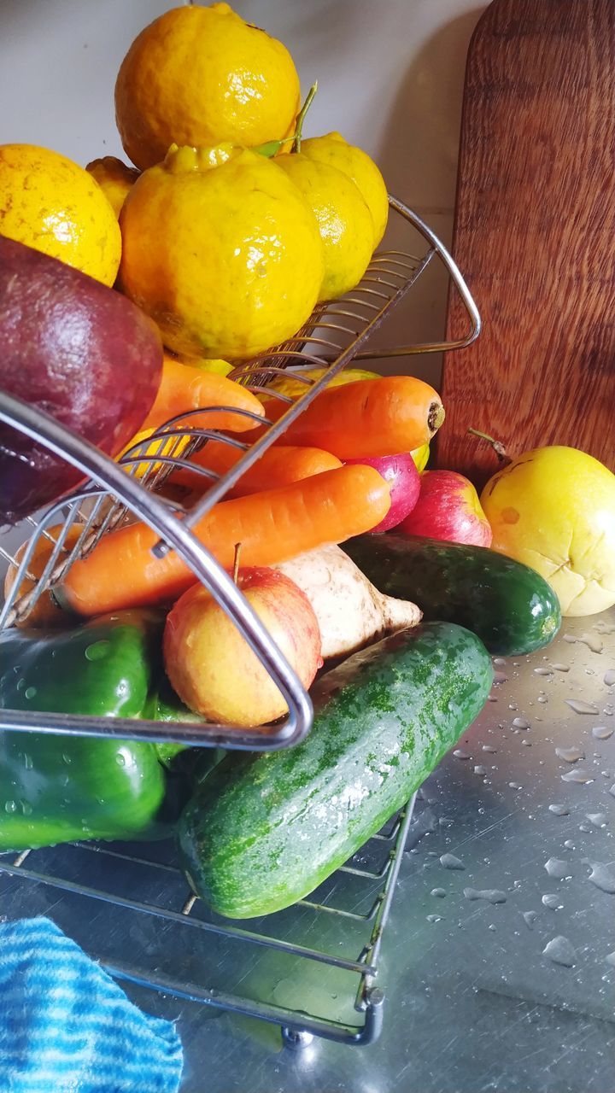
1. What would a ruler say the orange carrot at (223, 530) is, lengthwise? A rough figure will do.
16 cm.
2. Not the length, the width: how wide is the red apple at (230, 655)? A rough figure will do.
7 cm.
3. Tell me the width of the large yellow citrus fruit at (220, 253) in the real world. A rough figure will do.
8 cm.
